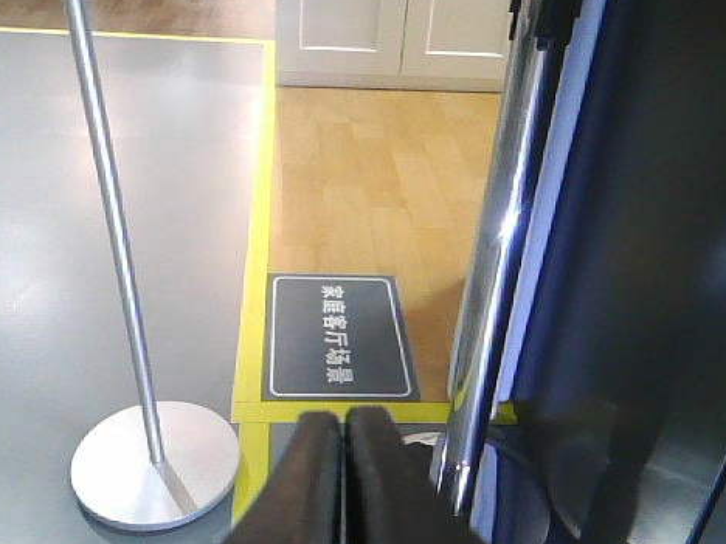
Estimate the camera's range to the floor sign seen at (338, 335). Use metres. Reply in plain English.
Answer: In this image, the depth of the floor sign seen at (338, 335) is roughly 1.65 m.
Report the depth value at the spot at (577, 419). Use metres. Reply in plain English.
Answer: Looking through the camera, the spot at (577, 419) is about 1.15 m away.
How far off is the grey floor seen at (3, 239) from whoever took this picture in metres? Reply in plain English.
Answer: Looking through the camera, the grey floor seen at (3, 239) is about 1.90 m away.
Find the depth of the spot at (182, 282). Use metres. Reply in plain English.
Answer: The spot at (182, 282) has a depth from the camera of 1.79 m.
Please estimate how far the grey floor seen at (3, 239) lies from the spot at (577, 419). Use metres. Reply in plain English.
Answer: distance from the grey floor seen at (3, 239) to the spot at (577, 419) is roughly 1.46 m
